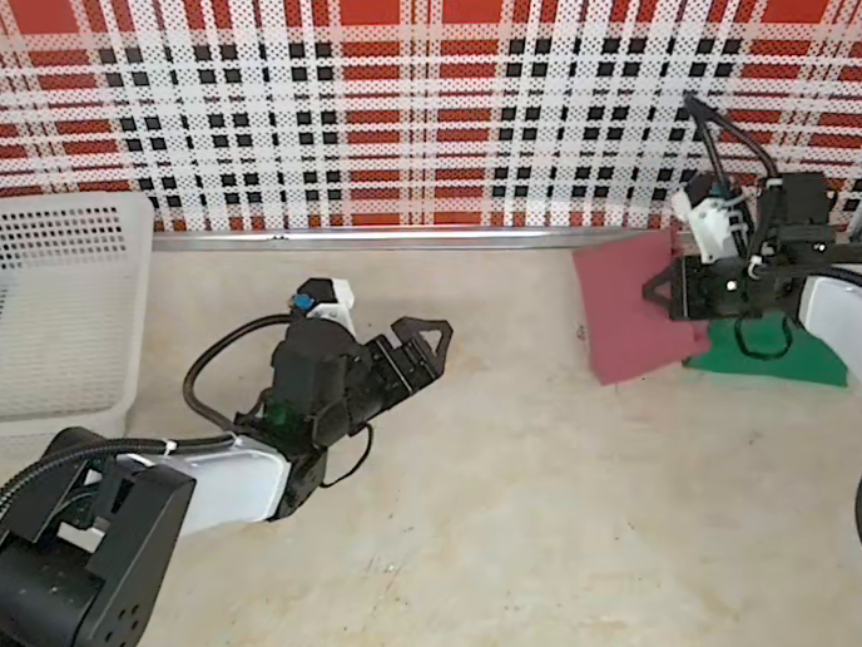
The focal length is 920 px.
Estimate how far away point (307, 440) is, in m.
0.780
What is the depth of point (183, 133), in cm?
115.9
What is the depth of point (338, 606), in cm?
91.3
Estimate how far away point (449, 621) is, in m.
0.903
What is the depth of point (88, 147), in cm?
117.8
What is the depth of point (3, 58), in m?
1.060
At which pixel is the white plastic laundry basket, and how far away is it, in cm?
(25, 315), 115.9 cm
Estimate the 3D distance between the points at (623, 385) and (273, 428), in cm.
46.7
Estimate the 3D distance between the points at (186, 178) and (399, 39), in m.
0.357
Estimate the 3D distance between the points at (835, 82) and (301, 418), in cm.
77.5
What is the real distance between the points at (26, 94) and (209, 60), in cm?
22.7
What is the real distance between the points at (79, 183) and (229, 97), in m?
0.253
